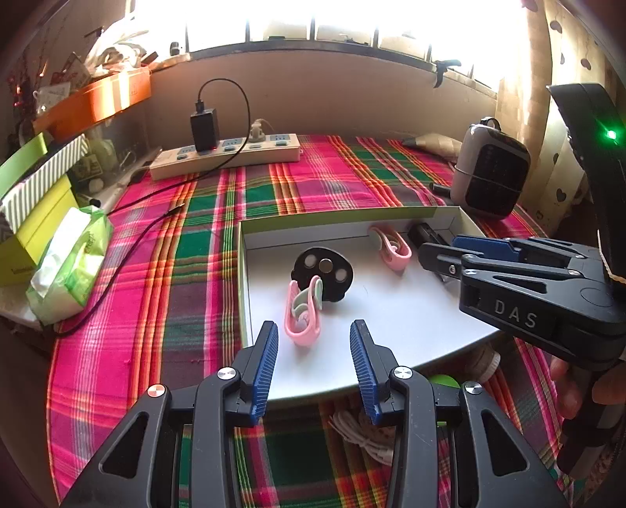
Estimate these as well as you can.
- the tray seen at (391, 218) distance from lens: 230 mm
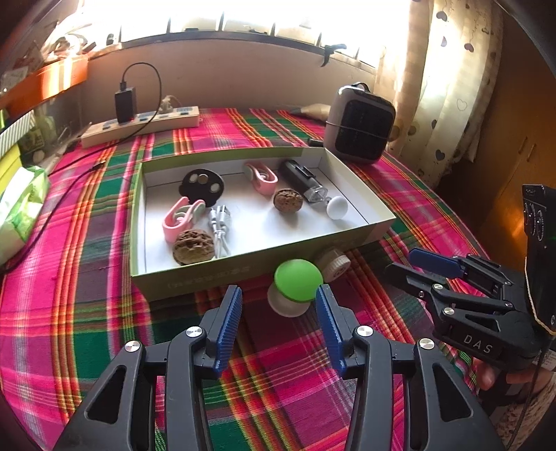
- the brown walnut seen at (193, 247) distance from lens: 138 mm
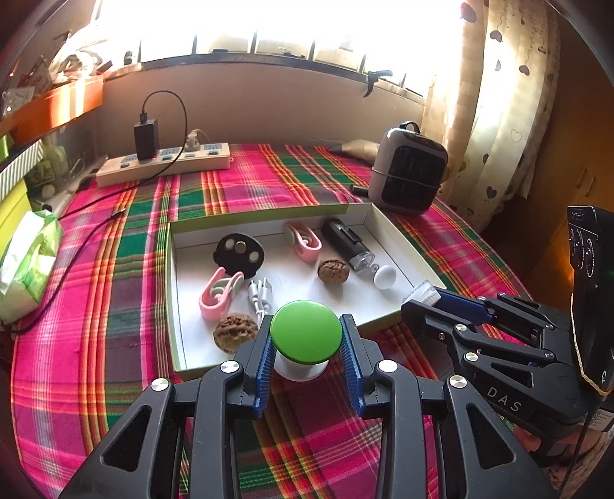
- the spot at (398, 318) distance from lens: 189 mm
